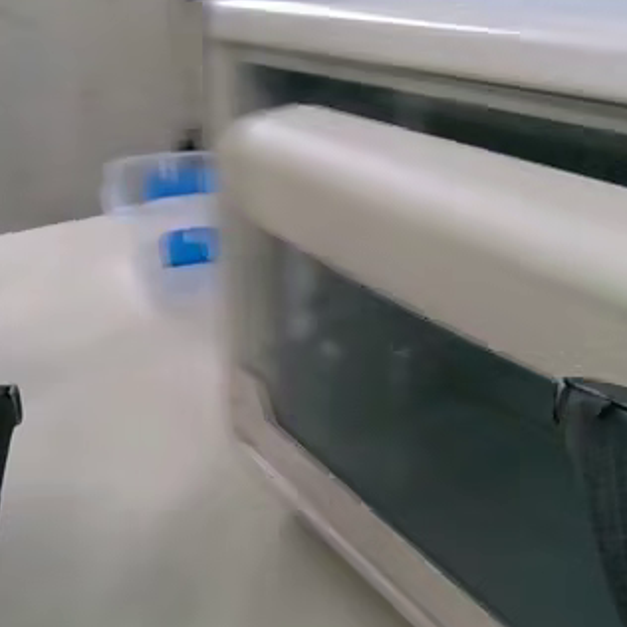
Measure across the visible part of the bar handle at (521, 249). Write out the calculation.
True span: about 3.8 cm
Edge pixels: (496, 350), (543, 167)
Apparent span = sqrt((543 - 496)^2 + (350 - 167)^2) = 189 px
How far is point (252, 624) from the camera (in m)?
0.288
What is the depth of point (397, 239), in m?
0.174
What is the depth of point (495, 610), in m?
0.217
